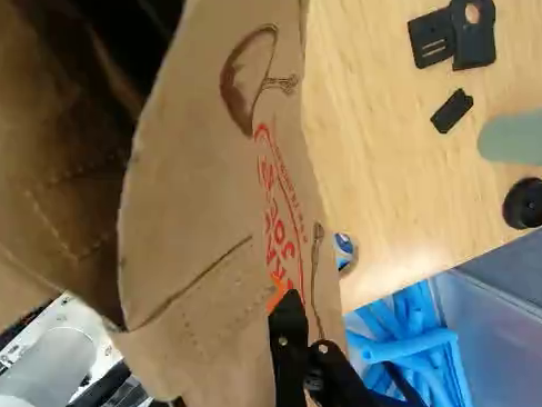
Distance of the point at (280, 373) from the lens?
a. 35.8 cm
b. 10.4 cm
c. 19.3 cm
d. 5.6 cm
b. 10.4 cm
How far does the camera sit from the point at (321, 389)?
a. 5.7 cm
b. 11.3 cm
b. 11.3 cm
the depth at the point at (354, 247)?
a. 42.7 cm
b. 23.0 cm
a. 42.7 cm
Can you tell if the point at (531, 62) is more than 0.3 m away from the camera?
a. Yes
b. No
a. Yes
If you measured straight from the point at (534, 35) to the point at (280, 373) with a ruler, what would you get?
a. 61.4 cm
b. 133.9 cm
a. 61.4 cm
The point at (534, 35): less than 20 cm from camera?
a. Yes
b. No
b. No
